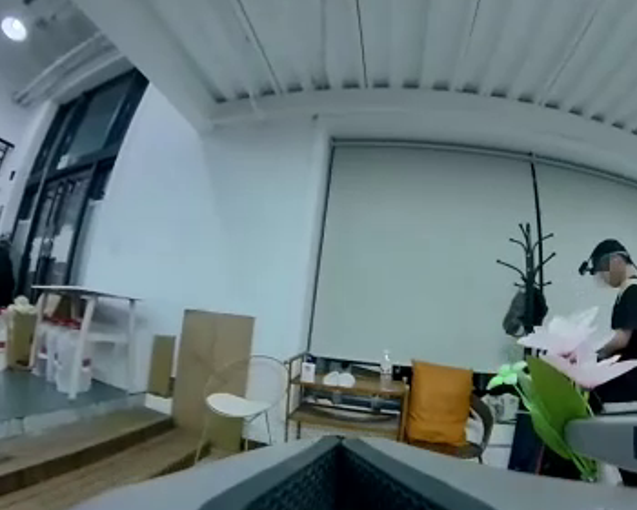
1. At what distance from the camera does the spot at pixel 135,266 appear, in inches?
The spot at pixel 135,266 lies at roughly 88.2 in from the camera.
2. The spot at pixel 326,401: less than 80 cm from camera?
No.
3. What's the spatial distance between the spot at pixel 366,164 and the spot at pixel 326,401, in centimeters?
A string stretched from the spot at pixel 366,164 to the spot at pixel 326,401 would measure 189.8 cm.
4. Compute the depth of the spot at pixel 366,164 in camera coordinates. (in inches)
Measured from the camera, the spot at pixel 366,164 is 89.7 in away.
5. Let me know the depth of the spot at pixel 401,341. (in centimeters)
The spot at pixel 401,341 has a depth from the camera of 181.5 cm.
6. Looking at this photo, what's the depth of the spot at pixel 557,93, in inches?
The camera sees the spot at pixel 557,93 at a depth of 65.6 in.
